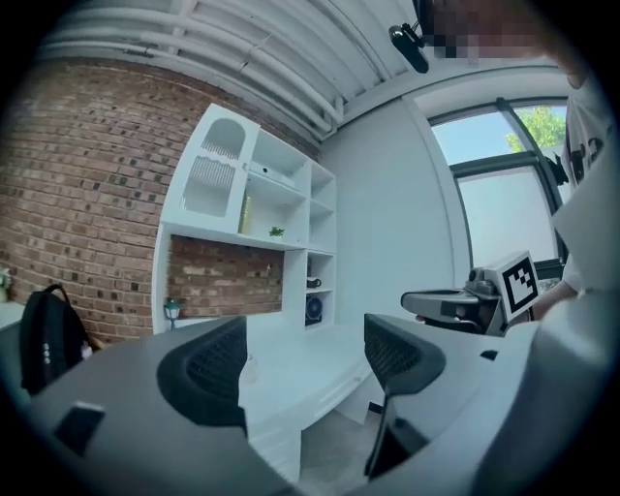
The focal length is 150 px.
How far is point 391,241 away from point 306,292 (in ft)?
2.041

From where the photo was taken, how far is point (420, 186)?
30.50 inches

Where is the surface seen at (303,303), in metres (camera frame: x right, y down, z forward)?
(-0.031, 0.346, 0.839)

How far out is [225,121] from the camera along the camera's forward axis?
568mm

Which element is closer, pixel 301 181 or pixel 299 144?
pixel 301 181

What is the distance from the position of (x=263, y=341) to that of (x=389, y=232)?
99.9cm

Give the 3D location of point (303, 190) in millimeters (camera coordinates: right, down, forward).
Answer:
(-36, -378, 966)

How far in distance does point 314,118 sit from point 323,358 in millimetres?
1897

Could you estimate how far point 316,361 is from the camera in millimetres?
545

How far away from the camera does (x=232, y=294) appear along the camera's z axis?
857 millimetres

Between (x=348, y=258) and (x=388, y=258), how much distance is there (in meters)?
0.290

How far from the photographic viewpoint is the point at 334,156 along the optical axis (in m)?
1.342

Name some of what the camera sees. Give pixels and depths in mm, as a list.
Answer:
- fan [315,309]: 961 mm

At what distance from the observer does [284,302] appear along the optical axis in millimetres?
978

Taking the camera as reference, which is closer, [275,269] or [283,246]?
[283,246]

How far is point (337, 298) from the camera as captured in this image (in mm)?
1052

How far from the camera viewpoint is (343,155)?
126.6cm

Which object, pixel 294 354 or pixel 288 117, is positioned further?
pixel 288 117
